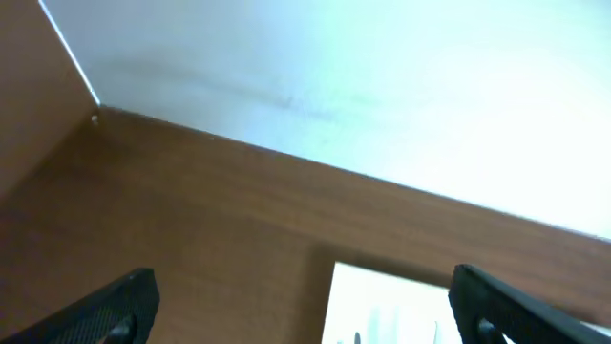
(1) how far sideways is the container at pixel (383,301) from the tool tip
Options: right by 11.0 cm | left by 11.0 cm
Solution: right by 11.0 cm
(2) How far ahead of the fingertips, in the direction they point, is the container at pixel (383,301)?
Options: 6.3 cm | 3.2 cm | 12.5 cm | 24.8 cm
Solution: 24.8 cm
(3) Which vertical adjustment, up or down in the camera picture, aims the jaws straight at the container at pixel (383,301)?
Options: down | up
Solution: down
